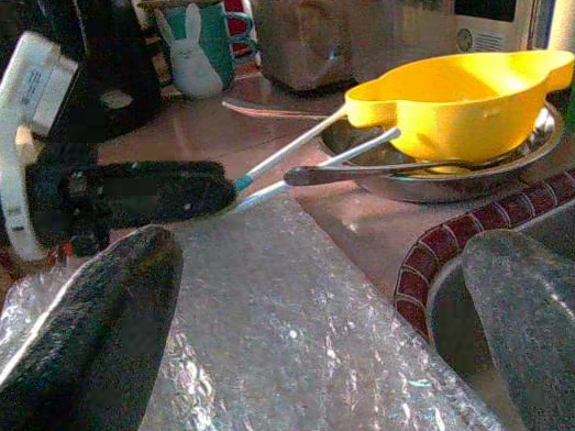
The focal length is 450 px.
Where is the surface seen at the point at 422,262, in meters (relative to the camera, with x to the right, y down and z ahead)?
(0.073, 0.025, 0.239)

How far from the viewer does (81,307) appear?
0.219 ft

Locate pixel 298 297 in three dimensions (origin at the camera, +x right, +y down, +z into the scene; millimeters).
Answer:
(5, 37, 202)

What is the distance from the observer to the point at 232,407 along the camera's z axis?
16.0cm

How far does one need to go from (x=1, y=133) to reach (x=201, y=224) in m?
0.11

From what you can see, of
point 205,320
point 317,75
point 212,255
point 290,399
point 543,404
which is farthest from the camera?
point 317,75

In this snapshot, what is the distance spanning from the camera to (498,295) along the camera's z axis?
3.26 inches

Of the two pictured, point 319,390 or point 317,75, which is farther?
point 317,75

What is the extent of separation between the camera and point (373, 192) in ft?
0.95

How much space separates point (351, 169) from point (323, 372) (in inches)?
5.12

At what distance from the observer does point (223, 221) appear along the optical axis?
0.27 m

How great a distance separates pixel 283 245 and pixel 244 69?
378mm

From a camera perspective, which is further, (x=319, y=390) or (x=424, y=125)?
(x=424, y=125)

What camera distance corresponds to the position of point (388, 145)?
0.952ft

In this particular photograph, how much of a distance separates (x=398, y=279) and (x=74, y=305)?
18.4 centimetres

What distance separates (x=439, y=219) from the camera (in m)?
0.26

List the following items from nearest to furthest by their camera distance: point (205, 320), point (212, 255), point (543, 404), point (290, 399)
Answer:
1. point (543, 404)
2. point (290, 399)
3. point (205, 320)
4. point (212, 255)

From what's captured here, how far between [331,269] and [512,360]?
137mm

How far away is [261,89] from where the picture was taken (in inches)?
20.66

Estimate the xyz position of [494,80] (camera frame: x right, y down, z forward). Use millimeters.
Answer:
(143, -94, 305)

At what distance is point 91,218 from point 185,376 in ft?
0.38

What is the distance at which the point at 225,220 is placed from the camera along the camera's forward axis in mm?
272

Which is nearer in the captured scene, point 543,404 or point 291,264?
point 543,404
